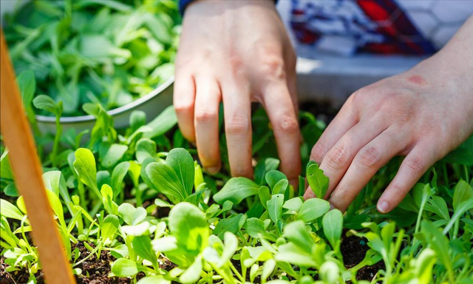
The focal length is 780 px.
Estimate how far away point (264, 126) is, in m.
0.73
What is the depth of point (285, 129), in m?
0.66
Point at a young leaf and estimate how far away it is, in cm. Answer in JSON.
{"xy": [189, 228], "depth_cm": 52.1}
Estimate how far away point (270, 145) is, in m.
0.72
